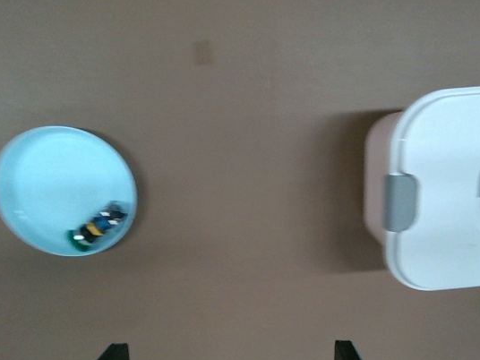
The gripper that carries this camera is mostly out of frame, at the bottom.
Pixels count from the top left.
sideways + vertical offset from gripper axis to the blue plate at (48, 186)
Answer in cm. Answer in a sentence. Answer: To line the gripper up with the blue plate at (48, 186) in its own frame, it should move 28.6 centimeters left and 7.6 centimeters up.
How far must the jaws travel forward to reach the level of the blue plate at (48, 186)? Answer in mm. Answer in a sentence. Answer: Measured along the approach axis, the fingertips are short of the blue plate at (48, 186) by 334 millimeters.
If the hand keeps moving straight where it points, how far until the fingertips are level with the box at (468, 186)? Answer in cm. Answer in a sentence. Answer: Ignoring sideways offset, the box at (468, 186) is ahead of the fingertips along the tool axis by 23.6 centimeters.
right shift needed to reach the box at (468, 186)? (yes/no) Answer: yes
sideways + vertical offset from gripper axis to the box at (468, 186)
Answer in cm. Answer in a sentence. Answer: To line the gripper up with the box at (468, 186) in its own frame, it should move 25.2 centimeters right and 7.6 centimeters up.
